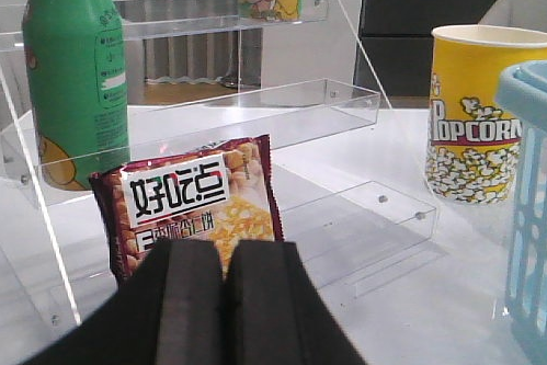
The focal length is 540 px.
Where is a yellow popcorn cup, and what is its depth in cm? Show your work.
Position in the image: (477, 110)
Endpoints: (485, 204), (497, 26)
Size in pixels = √((497 − 485)² + (204 − 26)²) = 178 px
Physical size ≈ 19.6 cm
Depth = focal length × physical size / size in pixels = 540 × 19.6 / 178 = 59.5 cm
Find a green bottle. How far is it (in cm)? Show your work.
Position in the image: (75, 61)
Endpoints: (25, 56), (124, 50)
Size in pixels = √((124 − 25)² + (56 − 50)²) = 99 px
Physical size ≈ 6.4 cm
Depth = focal length × physical size / size in pixels = 540 × 6.4 / 99 = 34.9 cm
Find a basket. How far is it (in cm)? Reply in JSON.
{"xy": [544, 193], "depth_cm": 33.5}
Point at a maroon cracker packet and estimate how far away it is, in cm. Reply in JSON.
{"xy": [194, 205], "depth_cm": 37.2}
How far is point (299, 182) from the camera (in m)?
0.645
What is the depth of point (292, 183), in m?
0.642
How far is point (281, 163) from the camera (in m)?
0.702
